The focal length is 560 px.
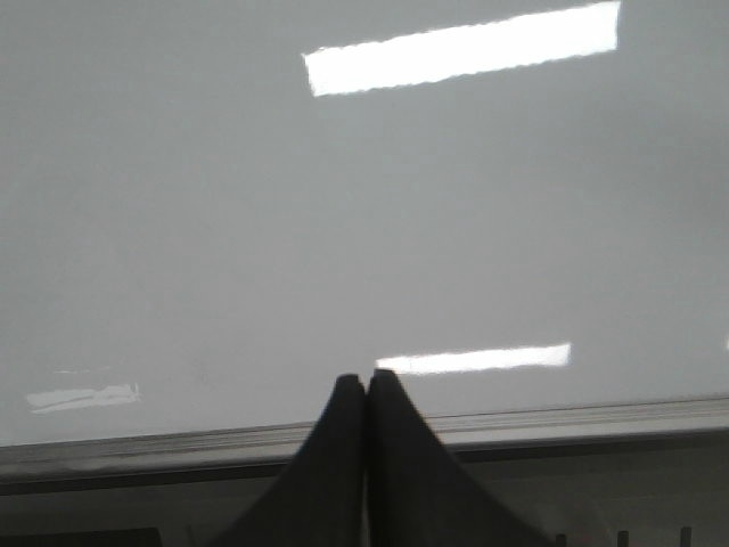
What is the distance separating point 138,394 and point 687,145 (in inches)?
14.16

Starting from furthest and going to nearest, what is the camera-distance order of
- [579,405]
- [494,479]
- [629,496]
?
[629,496] → [494,479] → [579,405]

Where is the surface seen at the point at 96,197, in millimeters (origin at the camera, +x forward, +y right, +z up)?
(373, -181, 42)

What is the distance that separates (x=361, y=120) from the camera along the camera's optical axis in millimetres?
356

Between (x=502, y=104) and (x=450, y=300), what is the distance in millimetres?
125

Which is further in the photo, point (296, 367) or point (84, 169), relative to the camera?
point (84, 169)

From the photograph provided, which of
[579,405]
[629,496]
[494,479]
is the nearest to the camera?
[579,405]

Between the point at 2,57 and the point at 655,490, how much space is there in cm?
54.1

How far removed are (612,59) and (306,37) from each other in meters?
0.19

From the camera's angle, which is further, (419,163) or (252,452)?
(419,163)

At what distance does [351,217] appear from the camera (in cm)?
34.7

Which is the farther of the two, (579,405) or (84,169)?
(84,169)

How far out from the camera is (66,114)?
384mm

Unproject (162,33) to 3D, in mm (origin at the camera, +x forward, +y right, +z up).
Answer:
(386, -142, 156)

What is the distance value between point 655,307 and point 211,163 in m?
0.28

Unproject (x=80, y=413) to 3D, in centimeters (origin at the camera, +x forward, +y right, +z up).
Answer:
(34.7, -17.8, -9.3)

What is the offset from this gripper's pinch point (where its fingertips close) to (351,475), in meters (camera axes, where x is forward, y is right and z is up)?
(-0.040, -0.003, 0.002)

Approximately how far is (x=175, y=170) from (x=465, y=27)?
0.21 meters

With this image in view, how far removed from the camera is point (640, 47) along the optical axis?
33.9 centimetres

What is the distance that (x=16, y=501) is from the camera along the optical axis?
359 mm

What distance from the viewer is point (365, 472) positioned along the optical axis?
0.286 feet

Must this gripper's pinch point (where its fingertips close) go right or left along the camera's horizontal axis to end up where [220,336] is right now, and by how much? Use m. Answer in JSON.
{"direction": "left", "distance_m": 0.092}

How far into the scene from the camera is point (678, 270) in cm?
31.7

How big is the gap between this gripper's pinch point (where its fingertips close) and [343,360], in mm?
217

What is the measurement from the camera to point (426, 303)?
332 millimetres

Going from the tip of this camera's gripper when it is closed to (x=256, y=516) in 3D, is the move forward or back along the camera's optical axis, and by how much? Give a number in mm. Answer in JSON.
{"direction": "back", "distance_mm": 50}

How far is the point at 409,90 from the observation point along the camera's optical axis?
1.162 ft
